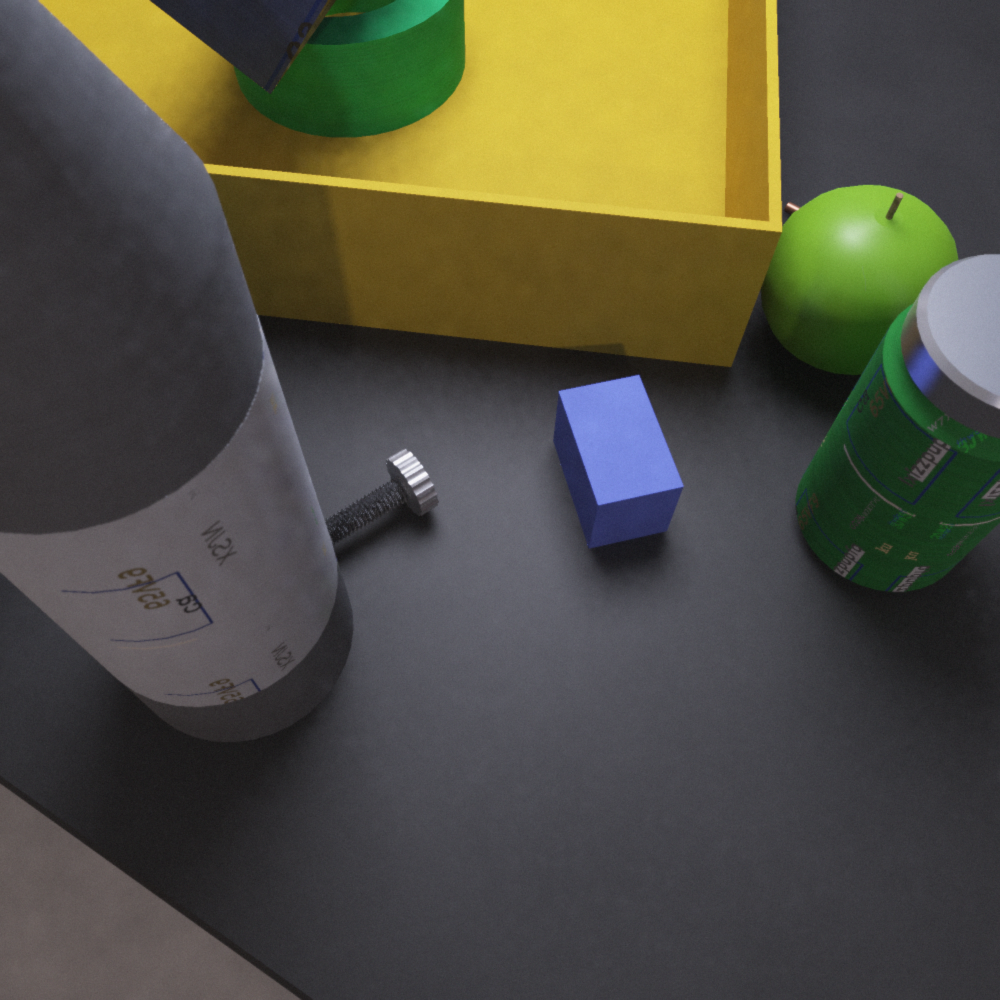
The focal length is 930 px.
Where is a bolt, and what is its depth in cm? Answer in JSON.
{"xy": [387, 498], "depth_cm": 33.2}
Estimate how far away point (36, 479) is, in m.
0.157
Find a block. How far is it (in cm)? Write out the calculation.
Location: (615, 461)
Endpoints: (592, 385), (642, 536)
Size in the image = √((642 − 592)² + (536 − 385)²) = 159 px
Actual size ≈ 5.7 cm
Depth = focal length × actual size / size in the image = 930 × 5.7 / 159 = 33.3 cm
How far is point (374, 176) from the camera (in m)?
0.427
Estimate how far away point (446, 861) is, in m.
0.288
